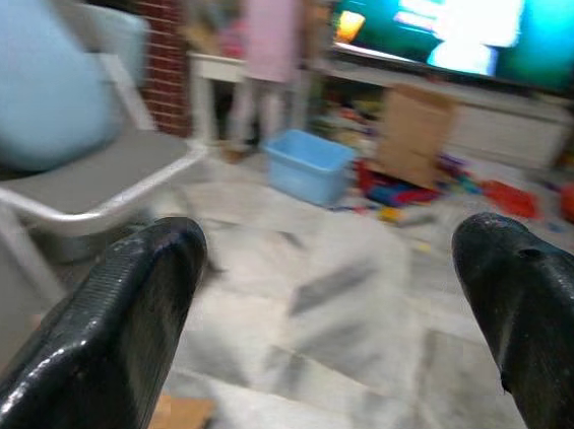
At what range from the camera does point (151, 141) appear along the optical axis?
3.190 ft

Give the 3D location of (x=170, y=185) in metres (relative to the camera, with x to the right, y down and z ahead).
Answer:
(-0.247, -0.063, 0.894)

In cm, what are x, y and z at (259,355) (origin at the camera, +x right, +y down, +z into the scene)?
(-6.3, 32.9, 97.1)

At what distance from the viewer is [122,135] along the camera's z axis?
0.986m

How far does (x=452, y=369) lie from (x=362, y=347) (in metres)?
0.220

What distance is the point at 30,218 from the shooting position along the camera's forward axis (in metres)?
0.756

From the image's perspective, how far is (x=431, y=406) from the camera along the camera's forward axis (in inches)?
35.37

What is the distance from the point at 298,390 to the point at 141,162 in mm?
598

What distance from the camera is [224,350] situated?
97.5 cm

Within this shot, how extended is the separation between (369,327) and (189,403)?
47.0 cm

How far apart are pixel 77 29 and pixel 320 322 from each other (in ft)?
2.918

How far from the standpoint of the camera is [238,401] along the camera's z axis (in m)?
0.881

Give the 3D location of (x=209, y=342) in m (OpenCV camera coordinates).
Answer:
(-0.182, 0.303, 0.991)

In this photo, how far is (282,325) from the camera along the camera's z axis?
1.047 metres

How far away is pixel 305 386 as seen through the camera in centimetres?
91.4

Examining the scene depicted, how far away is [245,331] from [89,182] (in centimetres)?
49.0

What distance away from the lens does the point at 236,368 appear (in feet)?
3.086

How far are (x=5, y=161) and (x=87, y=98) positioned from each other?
0.203m
